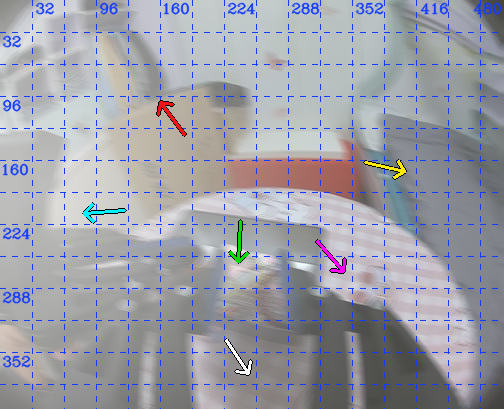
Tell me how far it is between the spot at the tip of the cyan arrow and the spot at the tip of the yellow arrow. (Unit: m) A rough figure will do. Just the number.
1.41
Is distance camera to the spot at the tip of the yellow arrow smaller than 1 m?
yes
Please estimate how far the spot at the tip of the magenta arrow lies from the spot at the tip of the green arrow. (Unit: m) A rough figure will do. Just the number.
0.13
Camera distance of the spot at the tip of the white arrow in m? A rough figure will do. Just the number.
0.13
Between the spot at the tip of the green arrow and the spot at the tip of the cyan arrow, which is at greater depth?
spot at the tip of the cyan arrow
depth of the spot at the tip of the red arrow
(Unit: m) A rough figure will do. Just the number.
0.64
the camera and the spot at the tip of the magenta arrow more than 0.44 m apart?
no
